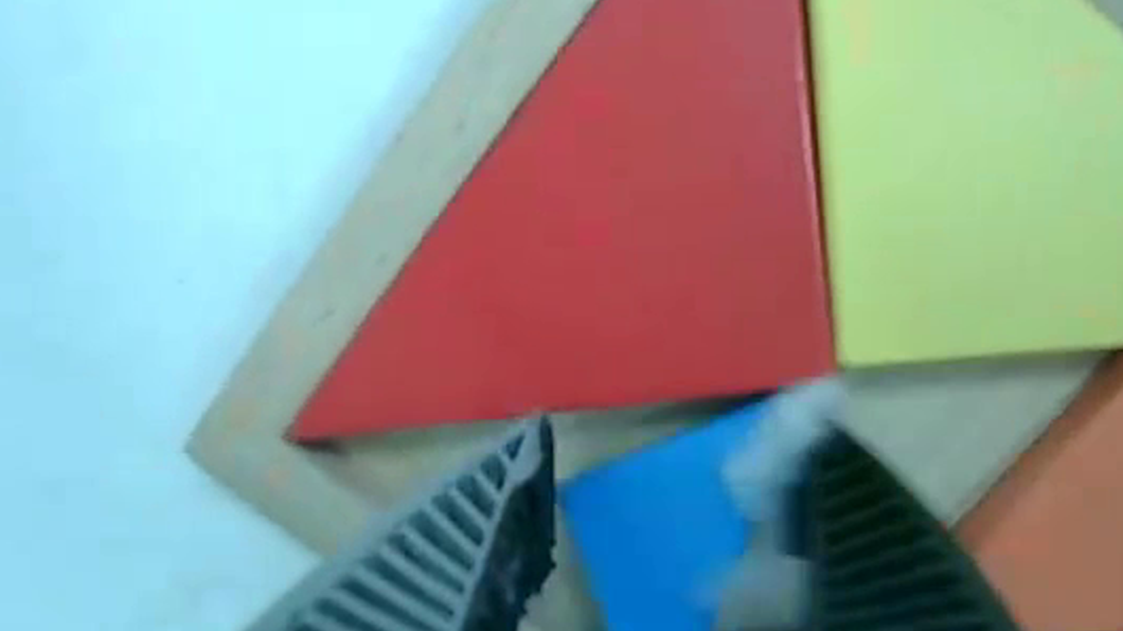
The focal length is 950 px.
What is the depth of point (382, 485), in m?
0.13
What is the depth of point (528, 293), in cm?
11.7
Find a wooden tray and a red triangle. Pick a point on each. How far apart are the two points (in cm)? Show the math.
Wooden tray: at (471, 125), depth ≈ 11.4 cm
Red triangle: at (630, 221), depth ≈ 11.5 cm
Offset in the image plane ≈ 2.2 cm
Depth offset = 11.5 - 11.4 = 0.1 cm
Distance = √(offset in the image plane² + depth offset²) = √(2.2² + 0.1²) = 2.2 cm
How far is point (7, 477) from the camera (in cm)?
13.4
